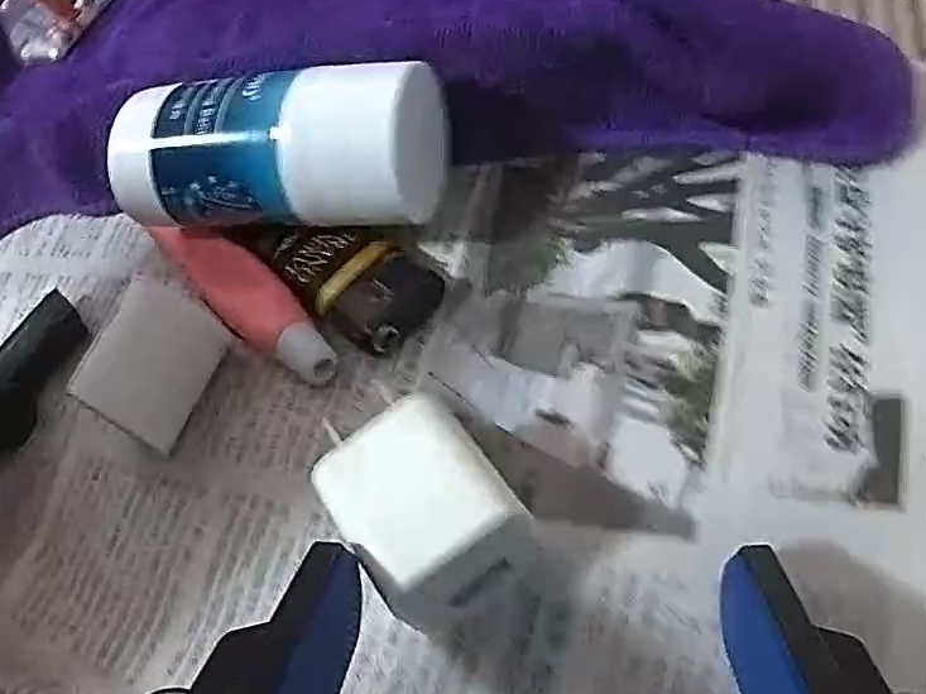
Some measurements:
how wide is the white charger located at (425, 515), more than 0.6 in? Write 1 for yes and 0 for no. 1
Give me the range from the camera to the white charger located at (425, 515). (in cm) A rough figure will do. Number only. 12
